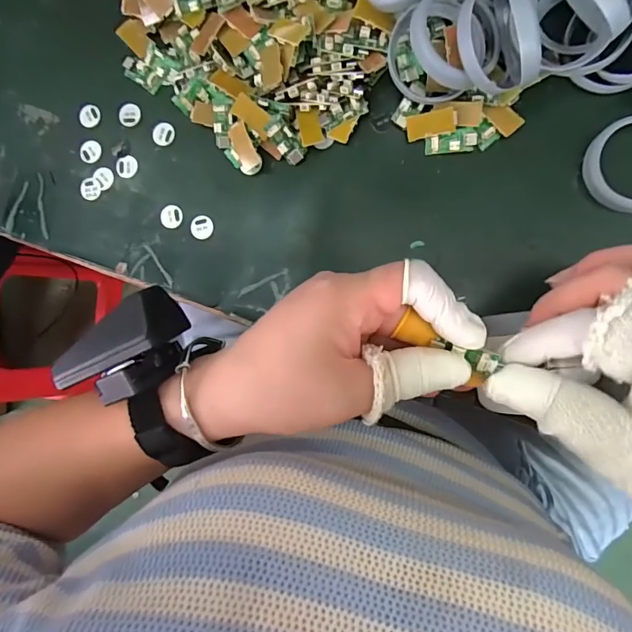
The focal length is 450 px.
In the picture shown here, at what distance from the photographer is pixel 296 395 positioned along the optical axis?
20.1cm

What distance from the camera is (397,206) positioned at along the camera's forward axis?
1.002 ft

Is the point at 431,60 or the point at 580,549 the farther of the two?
the point at 580,549

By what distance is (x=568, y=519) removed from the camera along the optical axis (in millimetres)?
420

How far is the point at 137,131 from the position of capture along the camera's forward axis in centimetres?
34.5

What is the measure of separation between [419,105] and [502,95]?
5.3 cm

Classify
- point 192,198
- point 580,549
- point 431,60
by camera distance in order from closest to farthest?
point 431,60
point 192,198
point 580,549

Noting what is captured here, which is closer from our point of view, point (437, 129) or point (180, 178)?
point (437, 129)

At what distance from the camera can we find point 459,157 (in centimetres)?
29.9

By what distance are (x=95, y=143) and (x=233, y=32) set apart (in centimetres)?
13.6

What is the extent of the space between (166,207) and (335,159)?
0.424 ft

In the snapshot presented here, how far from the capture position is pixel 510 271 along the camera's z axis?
29.6cm

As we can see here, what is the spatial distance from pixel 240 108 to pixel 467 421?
0.305m

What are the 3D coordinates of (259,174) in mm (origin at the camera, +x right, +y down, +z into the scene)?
(-41, -102, 324)

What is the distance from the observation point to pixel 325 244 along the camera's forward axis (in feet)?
1.021

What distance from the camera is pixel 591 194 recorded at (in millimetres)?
287

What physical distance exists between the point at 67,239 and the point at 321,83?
0.743 ft

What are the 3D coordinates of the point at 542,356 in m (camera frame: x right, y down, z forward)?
(0.101, 0.018, 0.200)

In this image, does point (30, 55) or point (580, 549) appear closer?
point (30, 55)

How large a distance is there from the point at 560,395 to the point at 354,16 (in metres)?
0.265

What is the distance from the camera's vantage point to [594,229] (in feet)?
0.949

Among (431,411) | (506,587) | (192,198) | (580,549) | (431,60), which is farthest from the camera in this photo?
(580,549)

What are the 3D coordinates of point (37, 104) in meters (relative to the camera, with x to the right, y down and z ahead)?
(-0.224, -0.170, 0.360)
